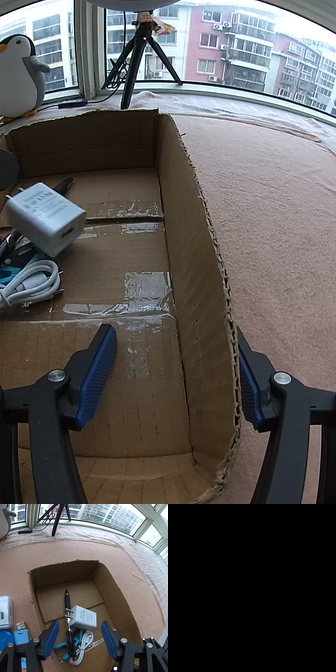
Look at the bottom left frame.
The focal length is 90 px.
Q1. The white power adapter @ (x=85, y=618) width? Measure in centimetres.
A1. ~5.1cm

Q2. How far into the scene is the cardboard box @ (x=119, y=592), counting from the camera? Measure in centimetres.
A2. ~19.4cm

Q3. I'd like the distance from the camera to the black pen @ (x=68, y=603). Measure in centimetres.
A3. ~19.1cm

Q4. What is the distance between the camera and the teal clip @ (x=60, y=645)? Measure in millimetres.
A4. ~158mm

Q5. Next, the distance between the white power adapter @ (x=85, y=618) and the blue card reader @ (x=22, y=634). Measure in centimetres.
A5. ~12.5cm

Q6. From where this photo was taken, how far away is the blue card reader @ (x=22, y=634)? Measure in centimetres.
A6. ~13.7cm

